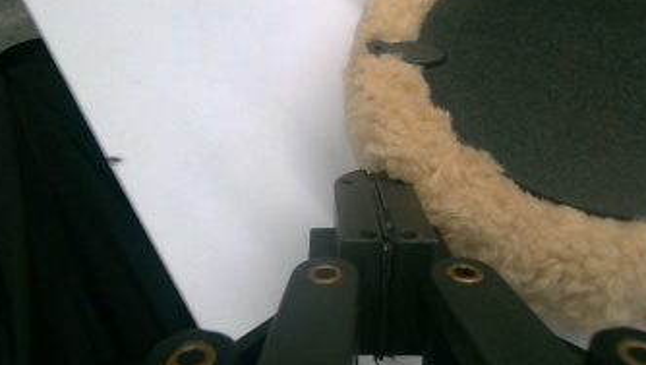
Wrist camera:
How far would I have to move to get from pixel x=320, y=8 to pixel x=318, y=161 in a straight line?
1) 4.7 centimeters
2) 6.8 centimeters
2)
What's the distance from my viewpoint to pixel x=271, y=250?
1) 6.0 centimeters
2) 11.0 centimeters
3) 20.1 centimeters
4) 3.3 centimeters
2)
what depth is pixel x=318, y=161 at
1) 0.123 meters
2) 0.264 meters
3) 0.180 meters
1)
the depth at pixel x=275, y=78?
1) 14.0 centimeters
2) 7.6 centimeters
1)
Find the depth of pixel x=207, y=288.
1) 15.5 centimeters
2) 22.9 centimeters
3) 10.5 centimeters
3)
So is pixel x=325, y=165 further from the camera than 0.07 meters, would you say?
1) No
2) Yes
2)
